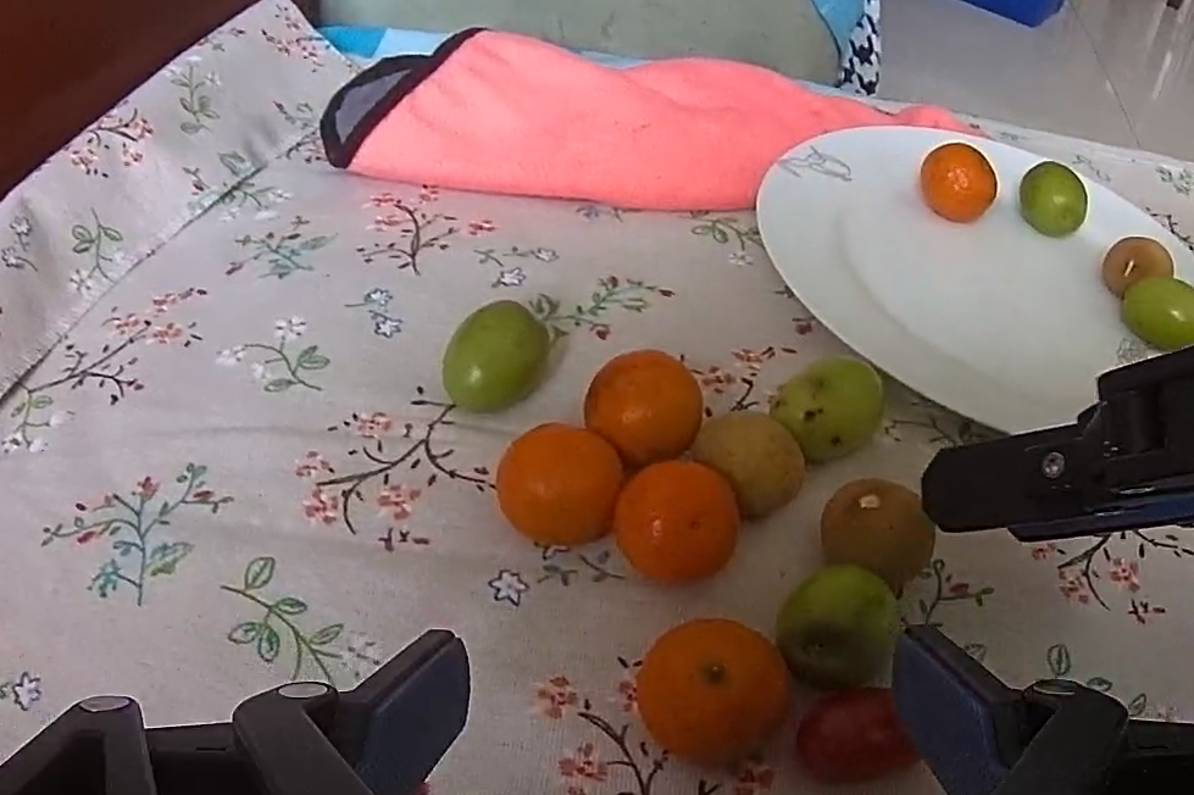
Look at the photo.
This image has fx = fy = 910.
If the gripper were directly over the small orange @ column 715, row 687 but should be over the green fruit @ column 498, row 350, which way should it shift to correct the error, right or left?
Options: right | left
left
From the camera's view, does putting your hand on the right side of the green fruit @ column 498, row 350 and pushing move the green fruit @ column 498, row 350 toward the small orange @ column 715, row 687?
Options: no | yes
no
